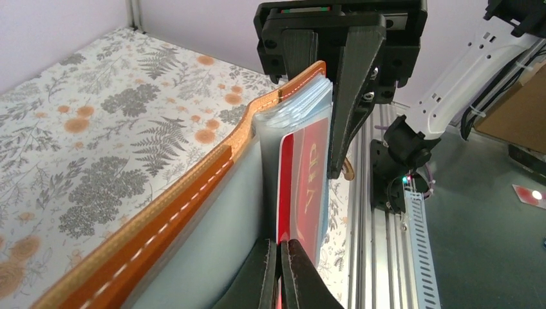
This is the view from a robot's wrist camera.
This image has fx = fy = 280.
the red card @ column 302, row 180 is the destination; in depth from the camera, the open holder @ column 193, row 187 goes farther
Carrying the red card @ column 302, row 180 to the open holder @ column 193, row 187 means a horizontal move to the left in the frame.
